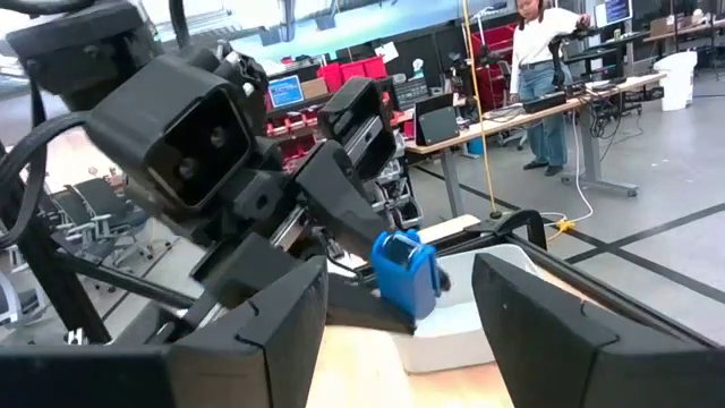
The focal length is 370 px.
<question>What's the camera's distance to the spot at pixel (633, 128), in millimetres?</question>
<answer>3934 millimetres</answer>
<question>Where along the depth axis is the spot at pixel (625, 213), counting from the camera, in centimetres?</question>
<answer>236.0 centimetres</answer>
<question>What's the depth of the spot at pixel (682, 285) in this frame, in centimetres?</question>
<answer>162.2 centimetres</answer>
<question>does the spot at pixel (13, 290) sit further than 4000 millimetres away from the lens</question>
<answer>no</answer>
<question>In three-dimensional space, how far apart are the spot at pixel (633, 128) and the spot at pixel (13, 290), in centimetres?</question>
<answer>581.3 centimetres</answer>
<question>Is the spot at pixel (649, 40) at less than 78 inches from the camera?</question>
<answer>no</answer>
